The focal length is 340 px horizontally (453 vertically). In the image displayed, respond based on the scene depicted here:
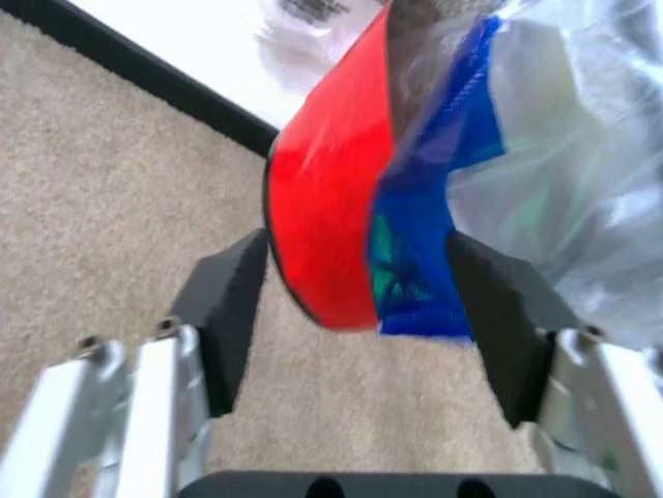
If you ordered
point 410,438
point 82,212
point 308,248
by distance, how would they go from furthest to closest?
point 410,438
point 82,212
point 308,248

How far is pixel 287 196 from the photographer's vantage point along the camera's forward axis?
10.95 inches

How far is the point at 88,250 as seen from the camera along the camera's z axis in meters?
0.371

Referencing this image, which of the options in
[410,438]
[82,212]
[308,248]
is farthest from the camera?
[410,438]

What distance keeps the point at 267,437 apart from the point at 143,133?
1.157 ft

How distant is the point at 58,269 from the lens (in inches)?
13.70

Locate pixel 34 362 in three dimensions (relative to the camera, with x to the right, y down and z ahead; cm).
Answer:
(-27.6, 7.7, 31.1)

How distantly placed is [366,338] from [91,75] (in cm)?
50.8

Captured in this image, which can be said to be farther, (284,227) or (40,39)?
(40,39)

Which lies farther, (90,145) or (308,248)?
(90,145)

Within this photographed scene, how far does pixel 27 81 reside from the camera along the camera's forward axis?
398mm

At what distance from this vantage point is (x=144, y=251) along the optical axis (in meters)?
0.409

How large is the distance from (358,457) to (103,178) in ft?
1.441

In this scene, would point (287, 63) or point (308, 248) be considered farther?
point (287, 63)

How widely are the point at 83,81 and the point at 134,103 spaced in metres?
0.060

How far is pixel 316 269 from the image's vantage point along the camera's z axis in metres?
0.272

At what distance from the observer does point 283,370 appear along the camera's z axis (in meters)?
0.468

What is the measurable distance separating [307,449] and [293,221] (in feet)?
0.896

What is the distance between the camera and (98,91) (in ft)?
1.469

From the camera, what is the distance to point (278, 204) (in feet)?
0.954

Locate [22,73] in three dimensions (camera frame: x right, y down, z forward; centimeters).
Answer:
(-36.8, -16.0, 39.8)

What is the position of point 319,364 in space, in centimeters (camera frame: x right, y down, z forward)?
(-1.5, 12.8, 51.0)

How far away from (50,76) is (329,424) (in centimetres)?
50.0
